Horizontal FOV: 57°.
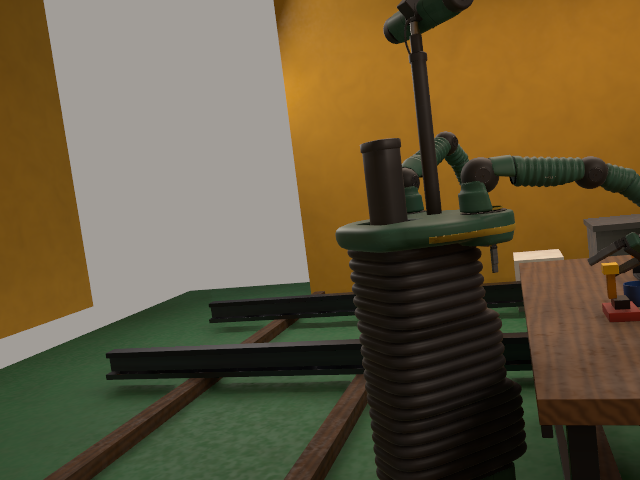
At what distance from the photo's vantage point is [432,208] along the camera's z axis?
74.59 inches

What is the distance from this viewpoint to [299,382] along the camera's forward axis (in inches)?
158.78

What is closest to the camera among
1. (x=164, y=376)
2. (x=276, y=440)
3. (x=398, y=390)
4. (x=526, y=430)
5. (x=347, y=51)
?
(x=398, y=390)

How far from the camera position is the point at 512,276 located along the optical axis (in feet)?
21.155

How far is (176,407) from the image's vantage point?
373.9 centimetres

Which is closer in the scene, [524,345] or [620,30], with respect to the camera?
[524,345]

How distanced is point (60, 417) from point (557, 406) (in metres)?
3.544

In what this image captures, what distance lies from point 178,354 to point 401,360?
9.083ft

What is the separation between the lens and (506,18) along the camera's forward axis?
6140mm

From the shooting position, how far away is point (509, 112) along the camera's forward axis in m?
6.247

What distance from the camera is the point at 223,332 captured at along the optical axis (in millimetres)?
5794

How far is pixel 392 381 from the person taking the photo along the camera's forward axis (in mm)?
1779

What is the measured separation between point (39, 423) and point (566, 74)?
18.466 feet

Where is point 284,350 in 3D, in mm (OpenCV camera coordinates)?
(-235, 731, 3936)

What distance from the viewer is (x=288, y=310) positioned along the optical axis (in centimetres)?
567.2

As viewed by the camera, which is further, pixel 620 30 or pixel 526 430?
pixel 620 30

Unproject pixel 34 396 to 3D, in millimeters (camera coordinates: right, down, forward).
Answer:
(-2147, 1177, 4477)

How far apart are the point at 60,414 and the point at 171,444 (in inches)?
46.39

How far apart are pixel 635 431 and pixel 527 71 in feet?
14.255

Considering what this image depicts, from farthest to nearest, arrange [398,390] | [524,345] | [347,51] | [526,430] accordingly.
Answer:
[347,51]
[524,345]
[526,430]
[398,390]

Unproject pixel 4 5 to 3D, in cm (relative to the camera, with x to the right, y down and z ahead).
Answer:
(-391.2, -290.7, 738.0)

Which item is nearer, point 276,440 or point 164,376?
point 276,440

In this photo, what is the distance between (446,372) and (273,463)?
1441mm
